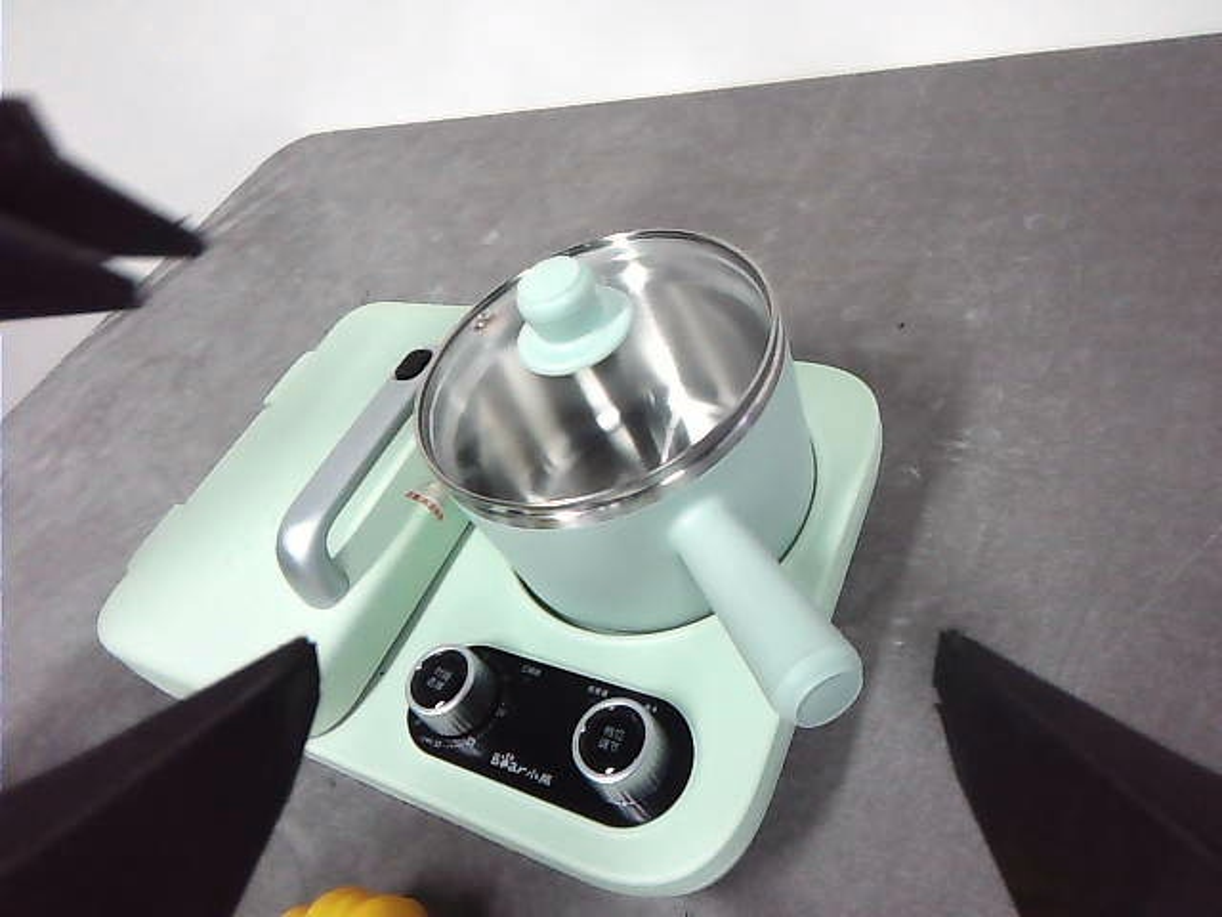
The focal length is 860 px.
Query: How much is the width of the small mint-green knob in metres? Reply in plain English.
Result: That'd be about 0.042m.
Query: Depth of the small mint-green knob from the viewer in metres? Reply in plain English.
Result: 0.320m.
